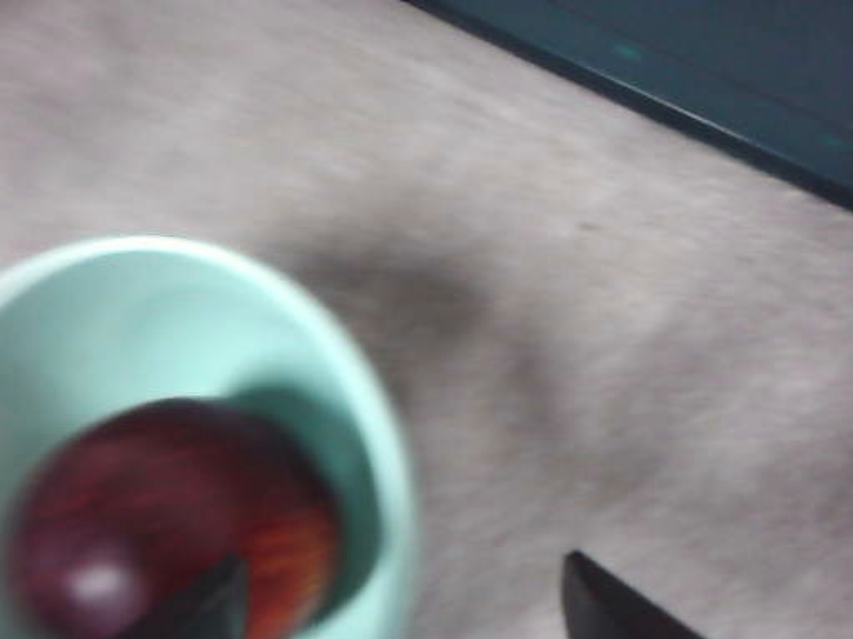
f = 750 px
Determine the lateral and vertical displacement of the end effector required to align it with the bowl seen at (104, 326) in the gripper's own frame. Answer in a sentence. For a straight-on approach to the bowl seen at (104, 326), shift the end effector 2.5 inches left and 1.1 inches up.
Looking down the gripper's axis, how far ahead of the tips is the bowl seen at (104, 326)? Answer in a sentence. The axial distance from the jaws to the bowl seen at (104, 326) is 2.1 inches.
